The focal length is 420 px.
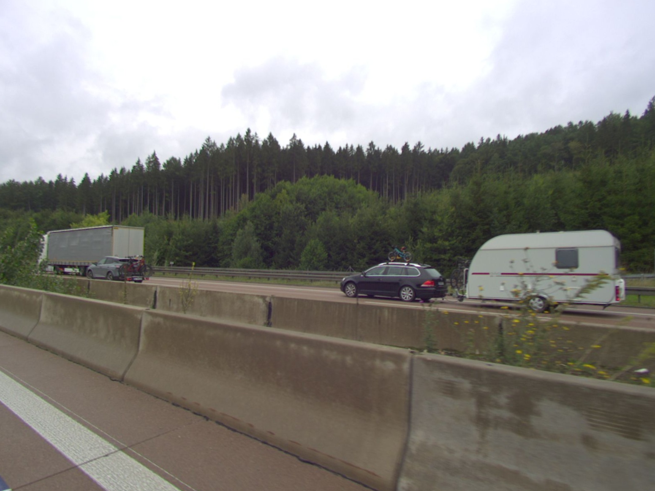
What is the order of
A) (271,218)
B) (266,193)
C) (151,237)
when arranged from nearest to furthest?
1. (151,237)
2. (271,218)
3. (266,193)

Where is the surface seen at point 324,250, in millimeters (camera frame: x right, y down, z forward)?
(-326, 480, 45712)

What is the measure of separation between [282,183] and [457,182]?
998 inches

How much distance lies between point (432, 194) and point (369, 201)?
1689 cm

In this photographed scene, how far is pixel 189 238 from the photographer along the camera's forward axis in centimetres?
6669

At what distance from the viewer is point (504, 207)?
121 feet

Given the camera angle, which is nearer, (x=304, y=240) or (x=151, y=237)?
(x=151, y=237)

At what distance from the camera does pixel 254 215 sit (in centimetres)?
6064

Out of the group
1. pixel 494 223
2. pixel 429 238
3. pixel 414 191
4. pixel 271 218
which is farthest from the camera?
pixel 271 218

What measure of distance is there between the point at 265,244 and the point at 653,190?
41238 mm

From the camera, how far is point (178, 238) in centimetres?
6304

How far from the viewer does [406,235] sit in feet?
144

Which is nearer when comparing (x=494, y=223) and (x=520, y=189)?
(x=494, y=223)

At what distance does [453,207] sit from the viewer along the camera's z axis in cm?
3924

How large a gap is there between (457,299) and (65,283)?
39.4ft

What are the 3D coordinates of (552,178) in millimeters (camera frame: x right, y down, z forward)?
(24216, -7035, 47187)

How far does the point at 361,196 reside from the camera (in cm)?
6525

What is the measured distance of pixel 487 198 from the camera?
39487 millimetres

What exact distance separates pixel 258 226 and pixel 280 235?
156 inches

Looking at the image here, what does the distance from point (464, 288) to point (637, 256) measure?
4.74 metres

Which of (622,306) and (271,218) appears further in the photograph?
(271,218)

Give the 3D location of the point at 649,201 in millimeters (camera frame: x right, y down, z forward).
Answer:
(21630, -2891, 29793)

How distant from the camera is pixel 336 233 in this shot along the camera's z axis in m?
44.6
